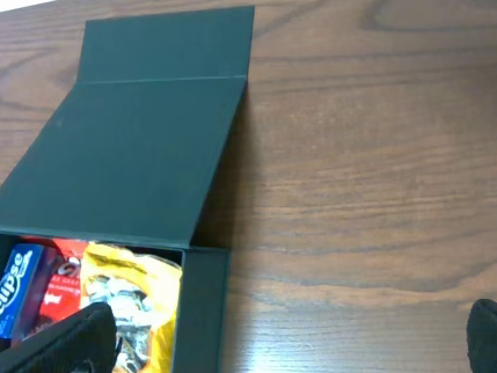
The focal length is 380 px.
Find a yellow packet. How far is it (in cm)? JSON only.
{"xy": [131, 280], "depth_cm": 28.6}
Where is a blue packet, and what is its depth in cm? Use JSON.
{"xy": [28, 271], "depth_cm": 31.7}
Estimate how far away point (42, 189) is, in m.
0.322
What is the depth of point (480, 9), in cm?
32.3
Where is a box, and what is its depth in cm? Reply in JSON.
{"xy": [108, 182], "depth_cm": 31.3}
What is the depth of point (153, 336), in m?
0.273
